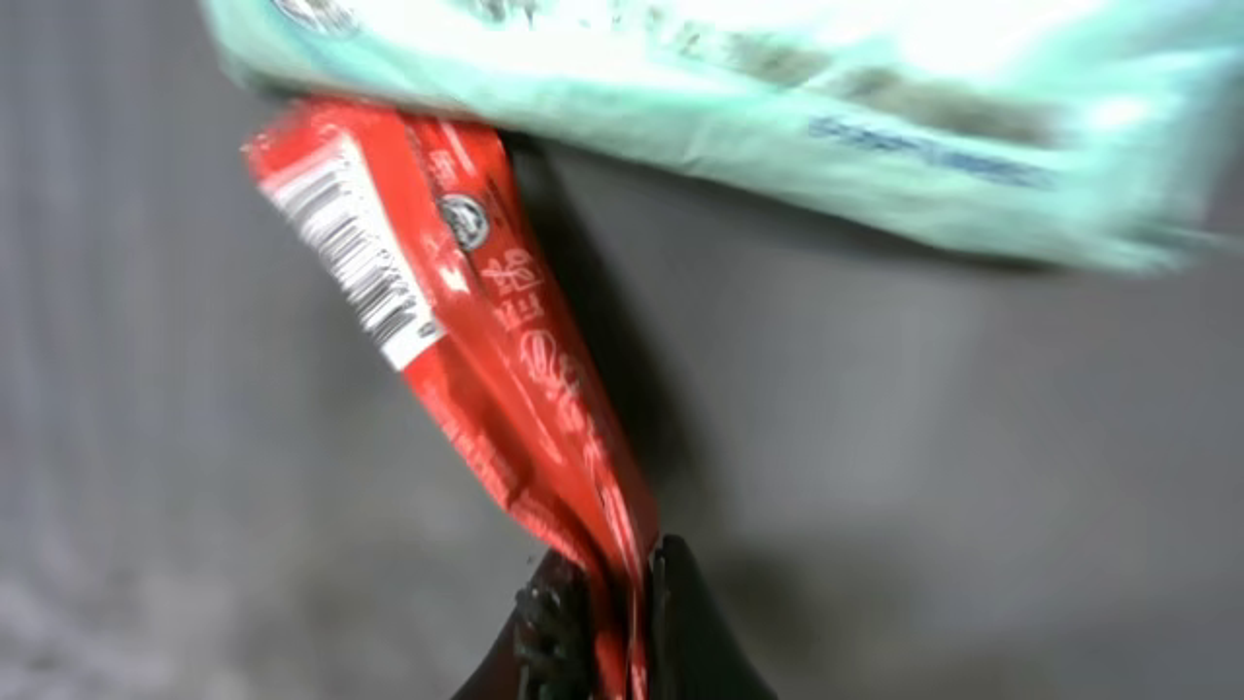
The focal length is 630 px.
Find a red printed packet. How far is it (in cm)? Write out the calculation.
Pixel: (385, 181)
Endpoints: (338, 101), (646, 559)
Apparent size = √((646 - 338)² + (559 - 101)²) = 552 px
Physical size ≈ 7.0 cm
Depth = focal length × physical size / apparent size = 630 × 7.0 / 552 = 8.0 cm
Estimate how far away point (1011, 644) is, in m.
0.107
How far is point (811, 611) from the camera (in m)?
0.110
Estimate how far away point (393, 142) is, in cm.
7.7
